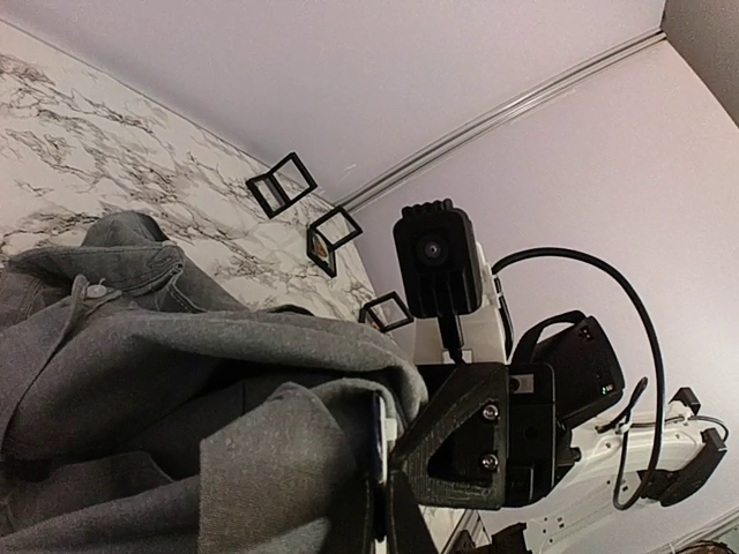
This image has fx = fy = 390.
* **farther-by point (652,119) vs point (447,349):** 48 centimetres
* **distance from camera to point (249,249):** 48 centimetres
* **point (110,77) camera distance:** 35 centimetres
* **point (263,96) to point (249,249) dist:** 25 centimetres
* **measured distance point (110,77) to point (111,172):** 16 centimetres
* **point (111,172) camera distance:** 31 centimetres
* **point (263,96) depth (from camera):** 54 centimetres
